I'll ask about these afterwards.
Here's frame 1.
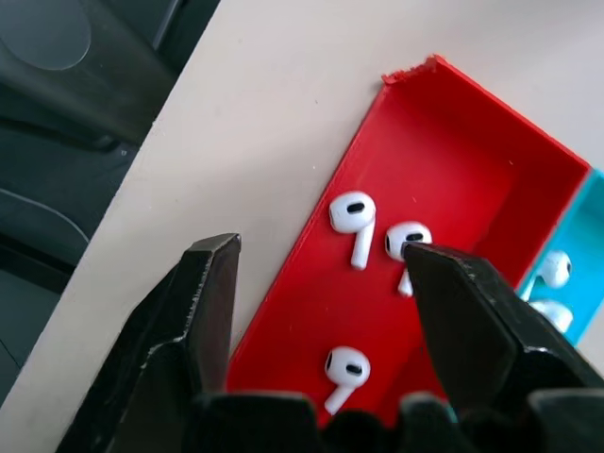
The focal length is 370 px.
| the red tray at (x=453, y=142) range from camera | 14.9 centimetres. |
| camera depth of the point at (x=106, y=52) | 26.8 centimetres. |
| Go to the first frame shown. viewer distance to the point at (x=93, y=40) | 26.1 centimetres. |
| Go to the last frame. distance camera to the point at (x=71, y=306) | 14.1 centimetres. |
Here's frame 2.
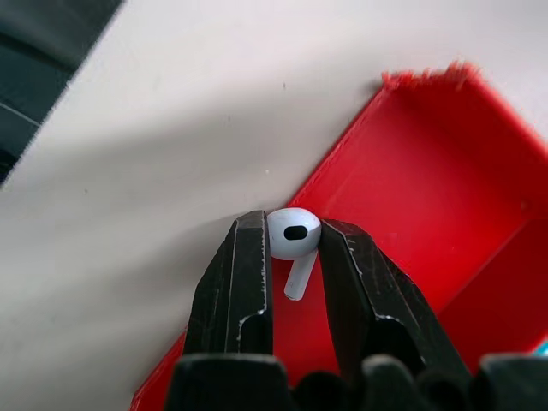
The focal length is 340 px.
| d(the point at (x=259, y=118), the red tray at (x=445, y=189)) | 6.2 centimetres. |
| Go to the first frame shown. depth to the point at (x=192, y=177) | 14.1 centimetres. |
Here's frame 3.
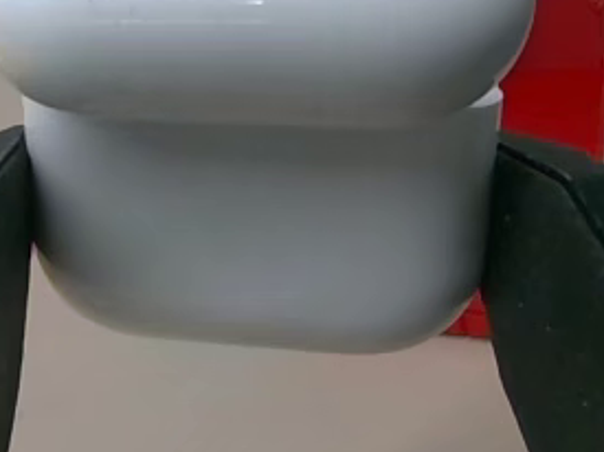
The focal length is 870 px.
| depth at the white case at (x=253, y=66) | 7.2 centimetres. |
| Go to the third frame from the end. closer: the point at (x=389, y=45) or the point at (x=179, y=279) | The point at (x=179, y=279). |
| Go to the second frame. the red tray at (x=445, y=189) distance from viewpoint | 10.6 centimetres. |
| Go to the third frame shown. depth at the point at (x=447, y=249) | 9.2 centimetres. |
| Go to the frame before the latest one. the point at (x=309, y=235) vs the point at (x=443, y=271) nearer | The point at (x=309, y=235). |
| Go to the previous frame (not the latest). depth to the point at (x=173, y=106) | 9.6 centimetres. |
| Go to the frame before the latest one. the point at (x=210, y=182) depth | 10.1 centimetres. |
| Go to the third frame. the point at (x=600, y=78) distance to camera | 31.3 centimetres. |
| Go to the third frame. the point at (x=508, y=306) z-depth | 9.3 centimetres. |
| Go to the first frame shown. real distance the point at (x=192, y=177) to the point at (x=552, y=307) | 15.9 centimetres. |
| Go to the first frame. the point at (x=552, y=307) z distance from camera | 15.8 centimetres. |
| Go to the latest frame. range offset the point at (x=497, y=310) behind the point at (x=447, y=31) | 2.5 centimetres. |
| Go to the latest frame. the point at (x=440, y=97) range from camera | 7.4 centimetres. |
